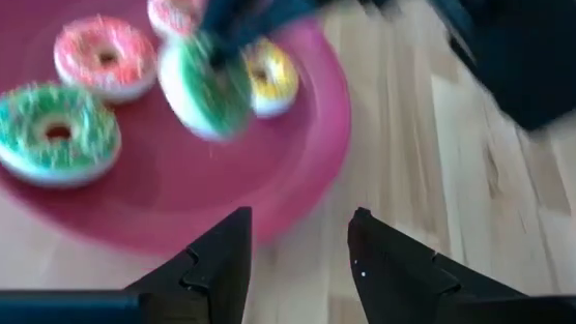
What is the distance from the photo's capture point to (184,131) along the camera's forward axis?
0.187 m

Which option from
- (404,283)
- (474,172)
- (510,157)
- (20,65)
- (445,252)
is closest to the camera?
(404,283)

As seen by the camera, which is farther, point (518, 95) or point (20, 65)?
point (20, 65)

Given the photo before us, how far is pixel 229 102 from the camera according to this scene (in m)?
0.137

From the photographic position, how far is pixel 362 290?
0.094 metres

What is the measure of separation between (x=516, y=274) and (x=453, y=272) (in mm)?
217

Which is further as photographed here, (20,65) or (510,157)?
(510,157)

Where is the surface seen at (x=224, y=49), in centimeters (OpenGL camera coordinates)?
(-2.5, 4.3, -12.9)

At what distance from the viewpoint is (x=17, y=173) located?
132mm

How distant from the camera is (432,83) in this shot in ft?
0.963

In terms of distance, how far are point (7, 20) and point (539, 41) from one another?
0.223 meters

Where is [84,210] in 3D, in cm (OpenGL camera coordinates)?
(-8.9, -2.1, -14.2)

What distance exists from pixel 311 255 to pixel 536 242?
0.188 m

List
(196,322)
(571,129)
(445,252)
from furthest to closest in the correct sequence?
(571,129)
(445,252)
(196,322)

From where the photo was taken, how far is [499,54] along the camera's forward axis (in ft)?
0.318

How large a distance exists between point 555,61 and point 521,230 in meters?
0.209

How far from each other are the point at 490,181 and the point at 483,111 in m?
0.072

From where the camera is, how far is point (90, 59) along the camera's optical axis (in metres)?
0.167

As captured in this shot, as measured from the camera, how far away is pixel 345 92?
0.701 ft

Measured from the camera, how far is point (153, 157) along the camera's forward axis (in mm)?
174

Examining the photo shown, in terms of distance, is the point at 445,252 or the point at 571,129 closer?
the point at 445,252

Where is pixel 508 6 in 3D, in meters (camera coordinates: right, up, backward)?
(0.058, 0.041, -0.091)

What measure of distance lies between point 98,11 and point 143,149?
9.4 centimetres
